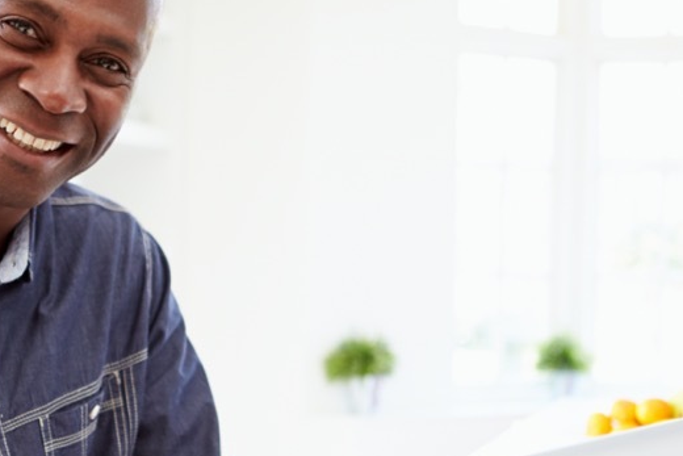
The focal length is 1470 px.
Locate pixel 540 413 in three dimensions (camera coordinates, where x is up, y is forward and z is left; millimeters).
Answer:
(-464, 3676, -499)

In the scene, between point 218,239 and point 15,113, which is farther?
point 218,239

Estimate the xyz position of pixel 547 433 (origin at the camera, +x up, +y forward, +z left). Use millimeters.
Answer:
(-456, 3259, -457)

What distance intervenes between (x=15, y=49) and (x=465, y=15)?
446cm

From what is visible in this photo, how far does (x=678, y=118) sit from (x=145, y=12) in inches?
188

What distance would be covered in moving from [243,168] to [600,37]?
1727 millimetres

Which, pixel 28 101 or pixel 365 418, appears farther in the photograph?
pixel 365 418

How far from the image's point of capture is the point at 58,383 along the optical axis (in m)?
1.55

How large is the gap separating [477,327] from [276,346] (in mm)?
979

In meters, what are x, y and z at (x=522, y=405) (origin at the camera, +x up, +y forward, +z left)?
(-0.69, 5.70, -0.70)

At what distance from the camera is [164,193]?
5168 mm

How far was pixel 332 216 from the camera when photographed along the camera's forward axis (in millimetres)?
5293

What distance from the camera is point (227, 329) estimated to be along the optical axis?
5.25m

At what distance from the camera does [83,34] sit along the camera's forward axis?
4.80ft

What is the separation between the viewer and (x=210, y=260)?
5249 mm

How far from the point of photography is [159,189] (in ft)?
17.0

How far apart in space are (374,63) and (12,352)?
4.00m

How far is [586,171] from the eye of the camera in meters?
6.06

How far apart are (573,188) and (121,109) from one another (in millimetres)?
4628

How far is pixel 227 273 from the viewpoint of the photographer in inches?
206

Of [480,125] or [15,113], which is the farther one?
[480,125]
